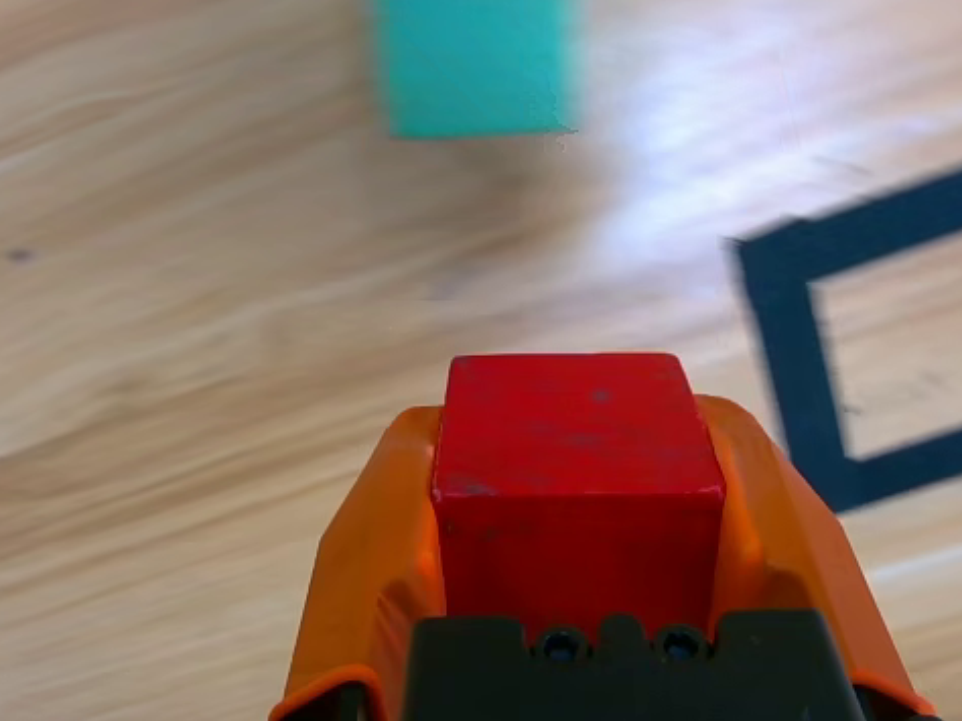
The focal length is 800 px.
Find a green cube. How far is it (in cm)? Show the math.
Location: (475, 25)
Edge pixels: (371, 34), (576, 24)
Apparent span = sqrt((576 - 371)^2 + (34 - 24)^2) = 205 px
Physical span ≈ 4.1 cm
Depth = focal length * physical span / apparent span = 800 * 4.1 / 205 = 16.0 cm
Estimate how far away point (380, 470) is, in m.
0.118
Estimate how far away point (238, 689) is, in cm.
29.9
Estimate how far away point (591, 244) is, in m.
0.222
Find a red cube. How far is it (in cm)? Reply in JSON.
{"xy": [575, 468], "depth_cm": 11.3}
